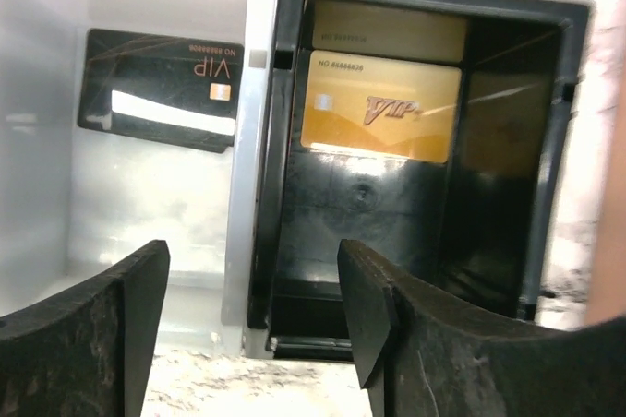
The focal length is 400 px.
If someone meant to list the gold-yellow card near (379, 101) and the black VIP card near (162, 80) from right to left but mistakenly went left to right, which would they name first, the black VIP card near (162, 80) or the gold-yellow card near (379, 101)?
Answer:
the black VIP card
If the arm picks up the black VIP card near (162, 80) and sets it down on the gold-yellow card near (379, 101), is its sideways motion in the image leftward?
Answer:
no
